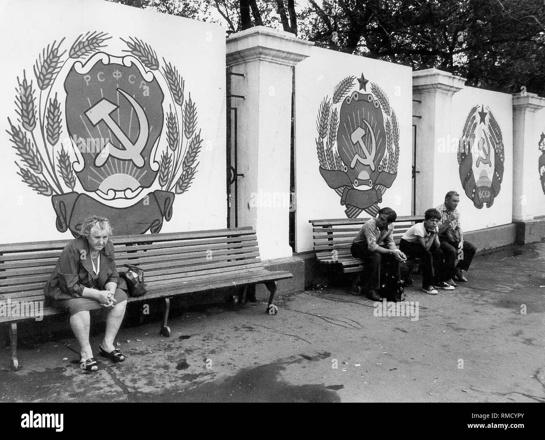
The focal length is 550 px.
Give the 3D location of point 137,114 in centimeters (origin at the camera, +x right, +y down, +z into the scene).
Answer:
(-138, -107, 564)

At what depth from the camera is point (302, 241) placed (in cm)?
717

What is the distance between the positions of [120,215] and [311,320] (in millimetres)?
2219

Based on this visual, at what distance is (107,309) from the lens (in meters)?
4.46

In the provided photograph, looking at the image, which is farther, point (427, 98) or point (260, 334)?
point (427, 98)

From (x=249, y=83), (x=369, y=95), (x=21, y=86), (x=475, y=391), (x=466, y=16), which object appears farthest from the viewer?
(x=466, y=16)

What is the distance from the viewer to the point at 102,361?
4.40 metres

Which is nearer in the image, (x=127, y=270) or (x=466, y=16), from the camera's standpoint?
(x=127, y=270)

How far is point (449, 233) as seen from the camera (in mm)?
7582

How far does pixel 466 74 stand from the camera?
43.7 feet

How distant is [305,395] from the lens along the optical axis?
3834 millimetres

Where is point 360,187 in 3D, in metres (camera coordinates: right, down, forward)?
(1.25, -0.47, 7.90)

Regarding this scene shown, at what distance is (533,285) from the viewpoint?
7.66m

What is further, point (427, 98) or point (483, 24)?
point (483, 24)

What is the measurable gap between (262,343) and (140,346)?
1.07m

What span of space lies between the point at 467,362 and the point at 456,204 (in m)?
3.35

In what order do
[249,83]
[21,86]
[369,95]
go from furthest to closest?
1. [369,95]
2. [249,83]
3. [21,86]

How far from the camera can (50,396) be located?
12.3 feet

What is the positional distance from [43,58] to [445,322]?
467cm

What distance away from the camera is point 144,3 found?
13.8 meters

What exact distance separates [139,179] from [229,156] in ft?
4.42

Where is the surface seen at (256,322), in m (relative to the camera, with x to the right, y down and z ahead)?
(-0.16, 1.04, 5.62)

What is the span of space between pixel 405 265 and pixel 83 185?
4270 mm
